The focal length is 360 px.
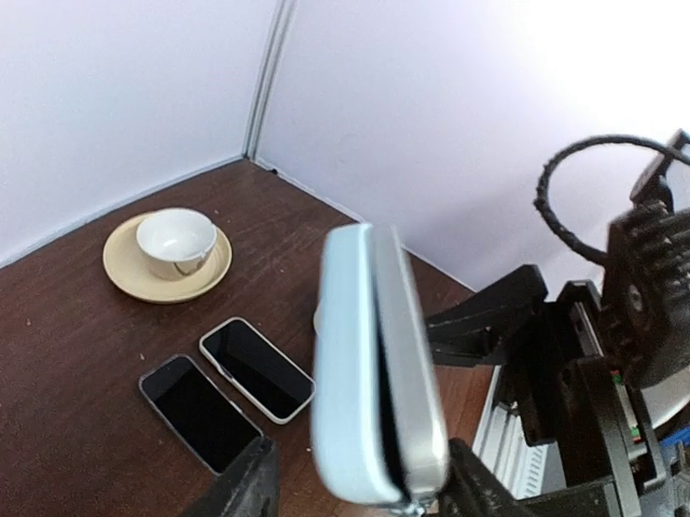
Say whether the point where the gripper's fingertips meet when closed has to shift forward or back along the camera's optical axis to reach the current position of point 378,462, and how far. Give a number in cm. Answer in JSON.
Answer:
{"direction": "back", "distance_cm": 3.1}

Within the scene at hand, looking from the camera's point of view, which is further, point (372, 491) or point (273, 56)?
point (273, 56)

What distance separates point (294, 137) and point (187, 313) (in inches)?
21.06

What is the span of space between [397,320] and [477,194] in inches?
26.85

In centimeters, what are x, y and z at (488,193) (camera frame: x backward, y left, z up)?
(-68.1, -26.8, 15.2)

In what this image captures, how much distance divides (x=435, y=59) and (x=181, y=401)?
69.6 centimetres

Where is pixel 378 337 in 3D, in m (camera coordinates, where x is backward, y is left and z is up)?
(-0.079, -0.005, -0.015)

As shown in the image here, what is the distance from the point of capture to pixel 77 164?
46.2 centimetres

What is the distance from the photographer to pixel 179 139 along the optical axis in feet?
2.144

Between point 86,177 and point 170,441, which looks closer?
point 170,441

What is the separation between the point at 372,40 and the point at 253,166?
39.5cm

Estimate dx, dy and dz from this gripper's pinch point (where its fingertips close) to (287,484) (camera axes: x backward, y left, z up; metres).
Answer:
(-0.246, 0.073, -0.177)

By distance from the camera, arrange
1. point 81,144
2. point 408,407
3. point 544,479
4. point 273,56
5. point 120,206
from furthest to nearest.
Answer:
point 273,56 > point 120,206 > point 81,144 > point 544,479 > point 408,407

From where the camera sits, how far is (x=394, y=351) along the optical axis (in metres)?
0.071

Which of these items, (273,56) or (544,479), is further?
(273,56)

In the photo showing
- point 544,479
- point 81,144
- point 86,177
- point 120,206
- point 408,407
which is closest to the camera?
point 408,407

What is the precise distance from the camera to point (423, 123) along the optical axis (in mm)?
677

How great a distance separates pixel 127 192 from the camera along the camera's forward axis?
1.963 feet

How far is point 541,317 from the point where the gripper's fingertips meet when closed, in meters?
0.118

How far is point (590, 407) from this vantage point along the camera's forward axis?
10.8 centimetres

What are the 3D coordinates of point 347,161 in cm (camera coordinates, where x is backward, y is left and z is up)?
(-79.4, 1.5, 24.4)

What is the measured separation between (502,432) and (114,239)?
0.652m

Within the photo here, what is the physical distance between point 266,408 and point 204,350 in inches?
4.20

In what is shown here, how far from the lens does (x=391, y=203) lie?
79.2cm

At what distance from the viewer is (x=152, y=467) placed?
11.68 inches

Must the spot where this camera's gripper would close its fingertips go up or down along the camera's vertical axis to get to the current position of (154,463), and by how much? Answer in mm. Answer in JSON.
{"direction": "down", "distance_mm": 149}

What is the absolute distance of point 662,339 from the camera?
0.067 meters
